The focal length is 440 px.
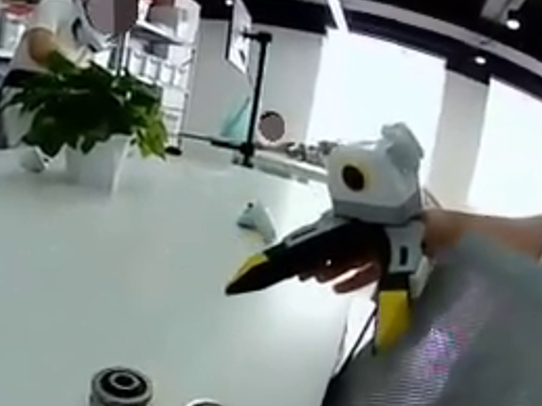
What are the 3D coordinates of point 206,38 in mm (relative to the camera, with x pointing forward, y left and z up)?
(5888, 734, 2311)

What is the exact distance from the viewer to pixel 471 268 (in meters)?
0.340

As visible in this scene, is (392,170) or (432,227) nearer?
(392,170)

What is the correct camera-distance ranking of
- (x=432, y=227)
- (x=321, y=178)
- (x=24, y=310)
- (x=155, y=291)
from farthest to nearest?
(x=321, y=178)
(x=155, y=291)
(x=432, y=227)
(x=24, y=310)

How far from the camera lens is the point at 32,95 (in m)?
0.843

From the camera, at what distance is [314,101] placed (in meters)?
5.791

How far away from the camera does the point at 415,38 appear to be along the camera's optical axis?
539.2 cm

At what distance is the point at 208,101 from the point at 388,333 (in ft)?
18.938

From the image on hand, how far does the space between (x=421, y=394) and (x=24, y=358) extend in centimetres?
29.2

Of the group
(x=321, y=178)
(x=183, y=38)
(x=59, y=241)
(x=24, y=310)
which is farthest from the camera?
(x=183, y=38)

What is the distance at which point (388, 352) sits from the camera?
357 mm

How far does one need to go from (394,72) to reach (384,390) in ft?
19.103

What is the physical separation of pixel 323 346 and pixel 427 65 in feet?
19.099

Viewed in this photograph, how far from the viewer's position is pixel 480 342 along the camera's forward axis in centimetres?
25.8

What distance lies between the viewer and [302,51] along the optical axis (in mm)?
5801

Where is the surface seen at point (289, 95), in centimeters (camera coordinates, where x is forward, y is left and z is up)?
(584.0, -31.5, 143.5)

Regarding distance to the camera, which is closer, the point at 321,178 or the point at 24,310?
the point at 24,310

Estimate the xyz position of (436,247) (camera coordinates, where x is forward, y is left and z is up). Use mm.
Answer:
(401, -159, -32)

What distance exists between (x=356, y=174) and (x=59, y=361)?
0.280 m

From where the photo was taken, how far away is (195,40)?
553.8cm

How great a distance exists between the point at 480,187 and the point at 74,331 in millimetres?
5882

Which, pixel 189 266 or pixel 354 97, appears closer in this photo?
pixel 189 266

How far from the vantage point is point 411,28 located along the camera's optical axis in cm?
525.5
